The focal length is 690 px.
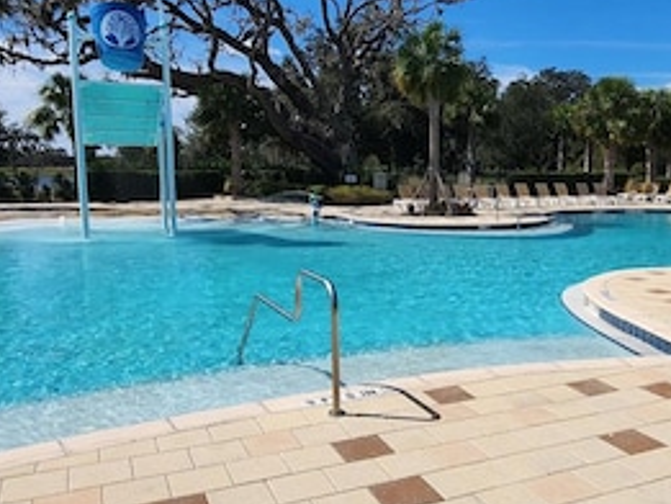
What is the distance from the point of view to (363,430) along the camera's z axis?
3971 millimetres

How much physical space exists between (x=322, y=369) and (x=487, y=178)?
93.5 ft

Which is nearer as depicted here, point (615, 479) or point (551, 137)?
point (615, 479)

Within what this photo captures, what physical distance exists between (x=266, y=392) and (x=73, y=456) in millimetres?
2133

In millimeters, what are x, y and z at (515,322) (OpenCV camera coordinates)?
(2275, 887, 8272)

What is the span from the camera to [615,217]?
75.8 feet

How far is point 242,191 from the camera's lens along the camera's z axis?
31641 millimetres

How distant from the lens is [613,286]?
347 inches

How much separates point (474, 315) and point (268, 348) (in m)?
2.88

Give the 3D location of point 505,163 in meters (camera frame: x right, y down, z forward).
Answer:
(11.07, -5.63, 42.93)

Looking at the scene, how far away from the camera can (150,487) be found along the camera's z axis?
3.40 m

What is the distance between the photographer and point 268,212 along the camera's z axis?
24473 millimetres

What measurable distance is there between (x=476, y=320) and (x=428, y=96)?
1267 centimetres

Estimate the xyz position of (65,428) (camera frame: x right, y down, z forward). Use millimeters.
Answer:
(-1874, 1275, 5281)

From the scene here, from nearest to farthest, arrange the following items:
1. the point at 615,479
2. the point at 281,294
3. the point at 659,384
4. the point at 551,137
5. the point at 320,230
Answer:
the point at 615,479, the point at 659,384, the point at 281,294, the point at 320,230, the point at 551,137

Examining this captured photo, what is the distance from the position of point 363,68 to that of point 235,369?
2732 cm

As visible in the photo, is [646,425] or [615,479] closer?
[615,479]

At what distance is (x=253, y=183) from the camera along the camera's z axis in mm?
32174

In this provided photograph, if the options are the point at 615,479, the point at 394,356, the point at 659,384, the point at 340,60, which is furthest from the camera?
the point at 340,60

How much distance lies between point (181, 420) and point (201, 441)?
15.5 inches

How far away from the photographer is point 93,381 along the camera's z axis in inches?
255

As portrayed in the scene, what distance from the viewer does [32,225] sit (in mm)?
20882
